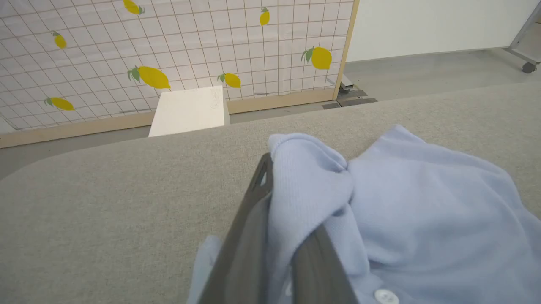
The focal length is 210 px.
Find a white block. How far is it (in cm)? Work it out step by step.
Pixel: (188, 109)
Endpoints: (154, 114), (225, 105)
Apparent span = √((225 - 154)² + (114 - 105)²) = 72 px
Physical span ≈ 23.2 cm
Distance from the camera = focal length · physical span / apparent span = 210 · 23.2 / 72 = 67.7 cm
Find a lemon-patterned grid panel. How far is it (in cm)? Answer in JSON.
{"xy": [169, 42], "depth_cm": 61.8}
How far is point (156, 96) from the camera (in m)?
0.741
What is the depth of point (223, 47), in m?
0.659
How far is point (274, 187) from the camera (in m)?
0.084
